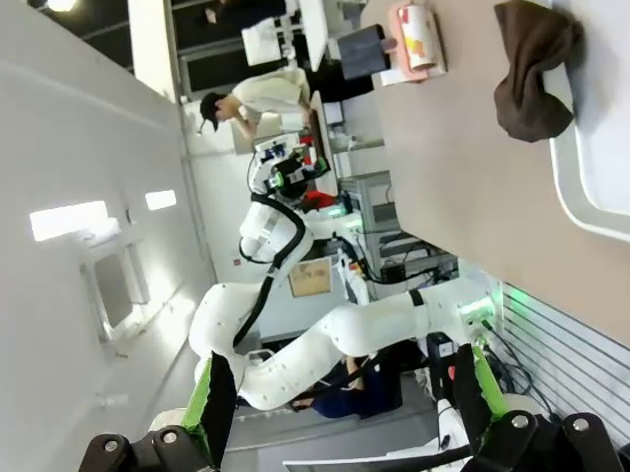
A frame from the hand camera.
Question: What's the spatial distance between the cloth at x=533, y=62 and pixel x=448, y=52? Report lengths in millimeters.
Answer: 305 millimeters

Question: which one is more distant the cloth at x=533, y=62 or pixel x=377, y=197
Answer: pixel x=377, y=197

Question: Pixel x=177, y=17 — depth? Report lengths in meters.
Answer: 5.565 meters

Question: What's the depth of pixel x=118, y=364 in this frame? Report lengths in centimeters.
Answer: 274.1 centimeters

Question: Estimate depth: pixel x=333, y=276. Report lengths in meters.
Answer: 3.489 meters

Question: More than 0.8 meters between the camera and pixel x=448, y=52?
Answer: no

